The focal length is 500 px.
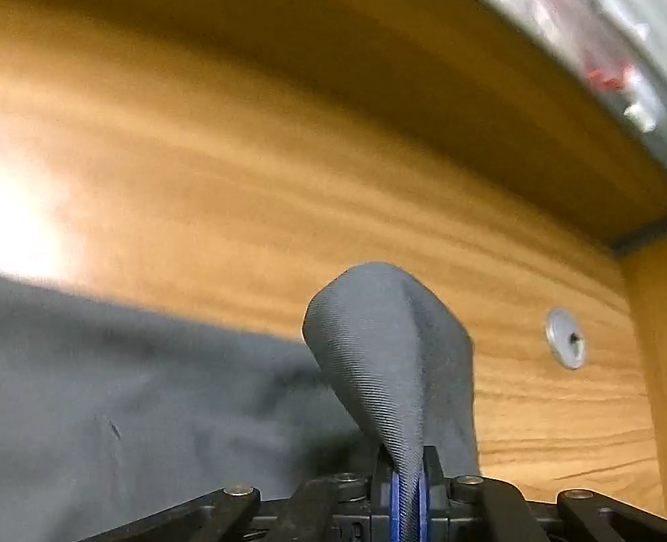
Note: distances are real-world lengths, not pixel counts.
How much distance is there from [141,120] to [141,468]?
173 millimetres

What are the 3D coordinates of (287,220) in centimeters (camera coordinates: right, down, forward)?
(-2.5, -2.7, 26.8)

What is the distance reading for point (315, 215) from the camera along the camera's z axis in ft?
0.921

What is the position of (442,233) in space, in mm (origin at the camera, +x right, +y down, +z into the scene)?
(74, -26, 336)

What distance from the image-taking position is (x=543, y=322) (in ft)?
1.189

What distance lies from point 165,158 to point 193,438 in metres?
0.139

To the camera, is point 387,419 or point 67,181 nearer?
point 387,419

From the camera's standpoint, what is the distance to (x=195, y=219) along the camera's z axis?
0.238 meters

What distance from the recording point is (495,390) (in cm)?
29.6

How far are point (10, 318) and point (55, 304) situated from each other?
0.062 feet

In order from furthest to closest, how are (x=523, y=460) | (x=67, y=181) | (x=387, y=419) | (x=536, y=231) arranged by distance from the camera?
(x=536, y=231)
(x=523, y=460)
(x=67, y=181)
(x=387, y=419)

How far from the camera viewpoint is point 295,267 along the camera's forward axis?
257 millimetres

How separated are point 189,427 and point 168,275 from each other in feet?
0.225

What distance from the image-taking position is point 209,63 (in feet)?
0.935

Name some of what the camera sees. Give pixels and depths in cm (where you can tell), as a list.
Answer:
- grey garment (47, 404): 15.5 cm
- round metal cable grommet (565, 339)
- wooden desk (213, 171): 25.6 cm

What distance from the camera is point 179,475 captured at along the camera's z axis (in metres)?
0.175

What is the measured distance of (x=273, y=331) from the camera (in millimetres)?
232
